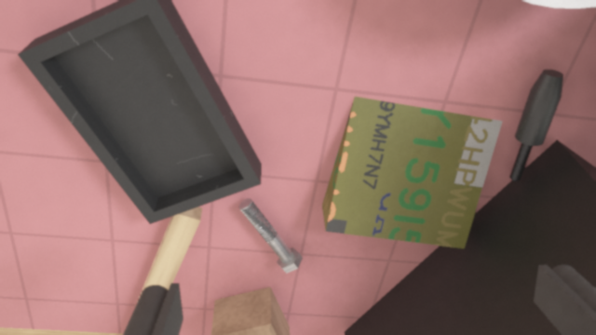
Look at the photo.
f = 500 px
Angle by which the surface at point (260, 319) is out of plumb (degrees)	0
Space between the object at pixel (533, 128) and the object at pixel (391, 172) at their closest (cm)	0.5
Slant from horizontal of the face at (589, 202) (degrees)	90
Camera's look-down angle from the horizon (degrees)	55
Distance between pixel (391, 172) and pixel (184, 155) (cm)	7.5
